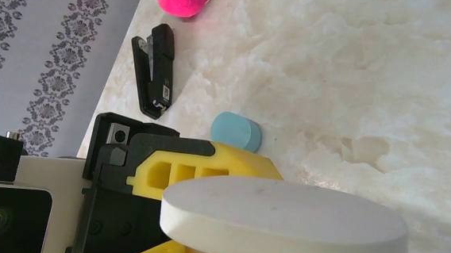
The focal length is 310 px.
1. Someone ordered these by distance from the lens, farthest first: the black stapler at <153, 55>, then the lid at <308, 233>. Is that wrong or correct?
Correct.
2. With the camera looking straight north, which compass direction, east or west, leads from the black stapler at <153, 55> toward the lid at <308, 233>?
East.
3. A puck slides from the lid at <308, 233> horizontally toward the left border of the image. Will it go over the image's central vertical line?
Yes.
